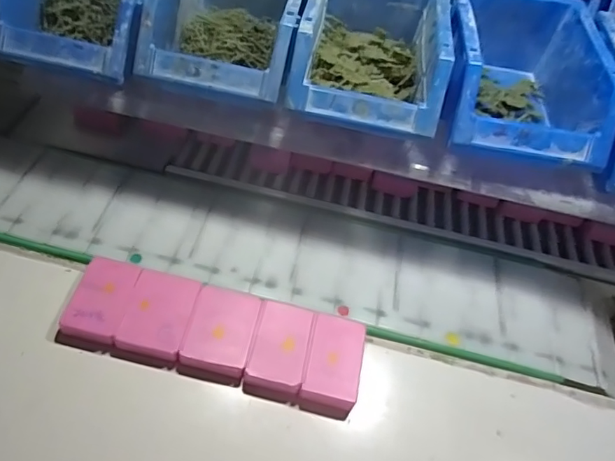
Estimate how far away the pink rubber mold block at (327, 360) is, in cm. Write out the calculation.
Endpoints: (345, 318), (323, 415)
True size ≈ 8.1 cm
Size in the image = √((345 - 323)² + (415 - 318)²) = 99 px
Focal length ≈ 500 px
Depth = focal length · true size / size in the image = 500 · 8.1 / 99 = 40.9 cm
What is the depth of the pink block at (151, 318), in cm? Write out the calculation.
Endpoints: (170, 274), (140, 362)
True size ≈ 7.7 cm
Size in the image = √((170 - 140)² + (362 - 274)²) = 93 px
Depth = focal length · true size / size in the image = 500 · 7.7 / 93 = 41.4 cm
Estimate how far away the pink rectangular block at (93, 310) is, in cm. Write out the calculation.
Endpoints: (114, 260), (79, 347)
True size ≈ 7.8 cm
Size in the image = √((114 - 79)² + (347 - 260)²) = 94 px
Depth = focal length · true size / size in the image = 500 · 7.8 / 94 = 41.5 cm
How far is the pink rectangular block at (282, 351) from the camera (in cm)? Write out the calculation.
Endpoints: (290, 305), (267, 398)
True size ≈ 7.9 cm
Size in the image = √((290 - 267)² + (398 - 305)²) = 96 px
Depth = focal length · true size / size in the image = 500 · 7.9 / 96 = 41.1 cm
